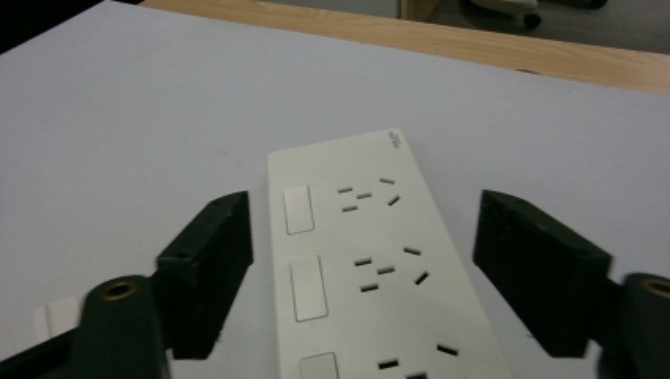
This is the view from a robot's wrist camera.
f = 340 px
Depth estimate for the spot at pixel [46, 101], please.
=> Maybe 331 mm.
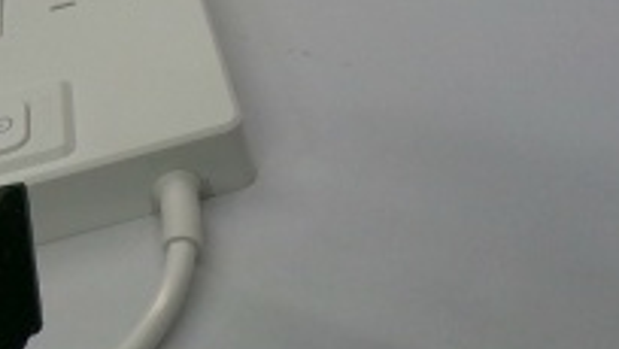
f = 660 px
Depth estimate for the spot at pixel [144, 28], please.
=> Maybe 194 mm.
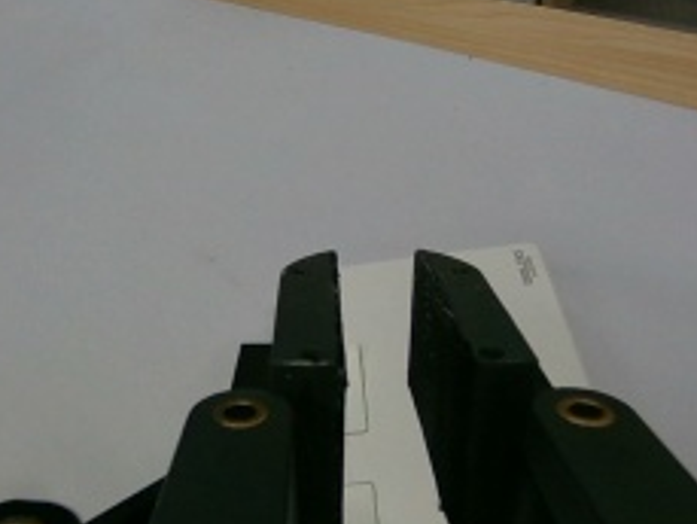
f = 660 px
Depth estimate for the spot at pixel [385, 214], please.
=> Maybe 275 mm.
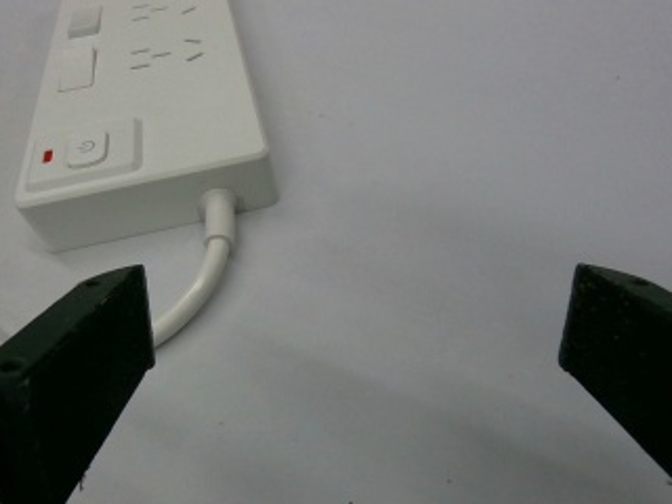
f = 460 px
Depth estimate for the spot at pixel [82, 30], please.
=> Maybe 206 mm.
